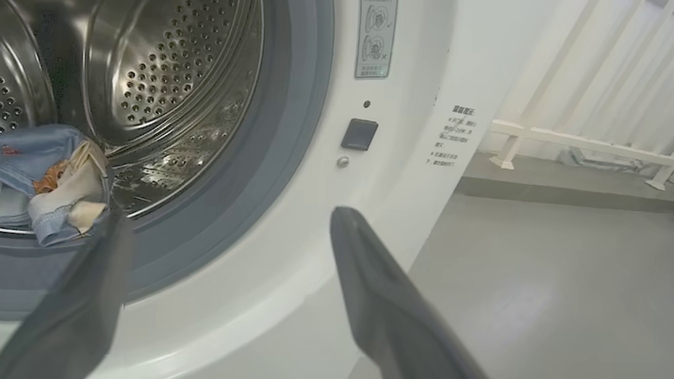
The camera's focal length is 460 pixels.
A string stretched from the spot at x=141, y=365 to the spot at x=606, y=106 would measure 158.8 cm.
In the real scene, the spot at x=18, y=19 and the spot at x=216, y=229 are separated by 35.0 cm, point to point.
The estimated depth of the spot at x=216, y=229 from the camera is 30.6 cm.
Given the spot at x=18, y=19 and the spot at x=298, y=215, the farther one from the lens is the spot at x=18, y=19.
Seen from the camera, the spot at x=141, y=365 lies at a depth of 33.7 cm.
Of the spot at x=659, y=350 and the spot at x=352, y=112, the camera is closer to the spot at x=352, y=112.
